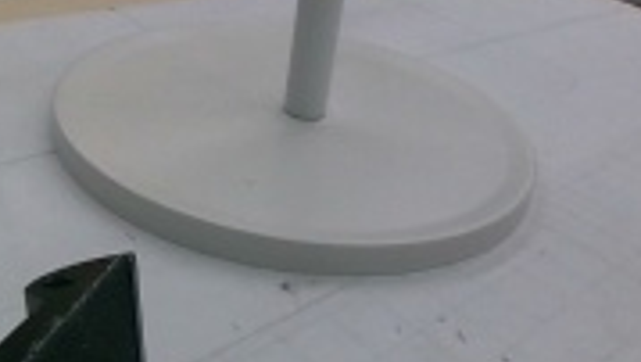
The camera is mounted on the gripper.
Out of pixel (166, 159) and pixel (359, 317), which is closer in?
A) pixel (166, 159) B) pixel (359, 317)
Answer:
B
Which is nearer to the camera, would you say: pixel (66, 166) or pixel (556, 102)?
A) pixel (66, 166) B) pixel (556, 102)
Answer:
A
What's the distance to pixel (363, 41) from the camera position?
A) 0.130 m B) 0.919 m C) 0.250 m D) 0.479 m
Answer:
D
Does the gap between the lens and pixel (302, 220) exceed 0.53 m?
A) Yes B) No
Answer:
B
